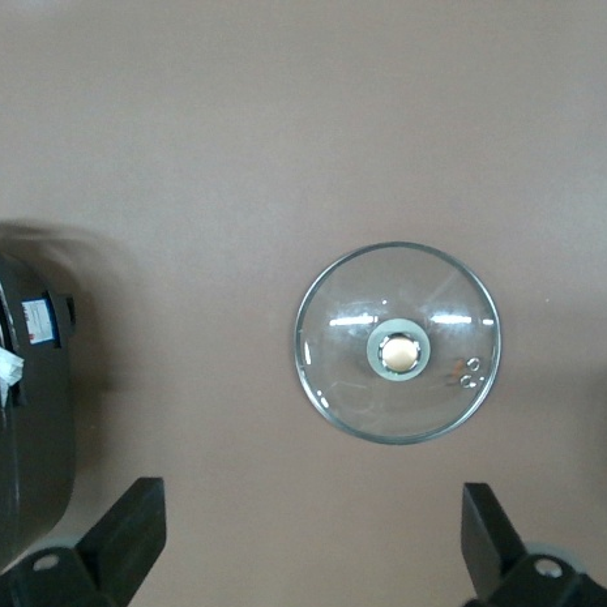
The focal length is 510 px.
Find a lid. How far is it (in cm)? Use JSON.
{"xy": [398, 333], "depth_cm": 54.7}
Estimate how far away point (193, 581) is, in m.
0.641
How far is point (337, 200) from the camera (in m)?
0.584
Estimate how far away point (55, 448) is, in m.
0.550
